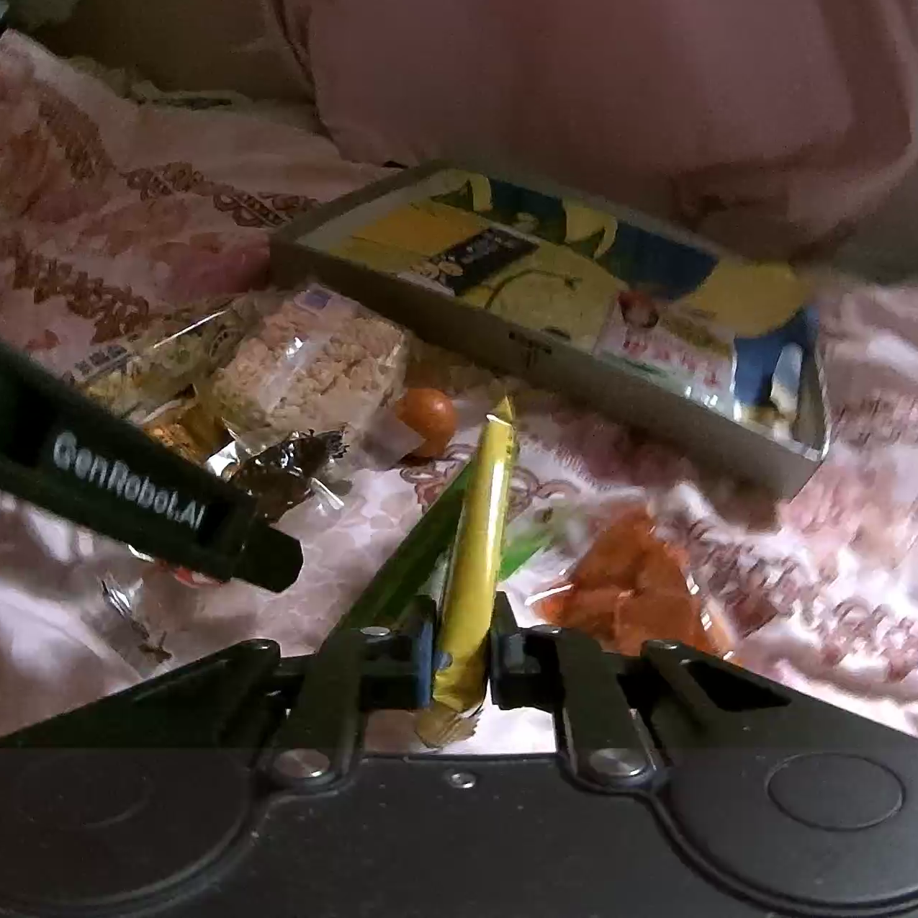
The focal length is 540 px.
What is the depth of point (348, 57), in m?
0.507
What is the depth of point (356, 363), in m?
0.250
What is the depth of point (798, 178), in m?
0.415
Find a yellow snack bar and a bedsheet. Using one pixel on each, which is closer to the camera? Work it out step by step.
Yellow snack bar: pixel (469, 592), depth ≈ 12.1 cm
Bedsheet: pixel (885, 500), depth ≈ 25.9 cm
Compare the depths: 12.1 < 25.9
Closer to the camera: yellow snack bar
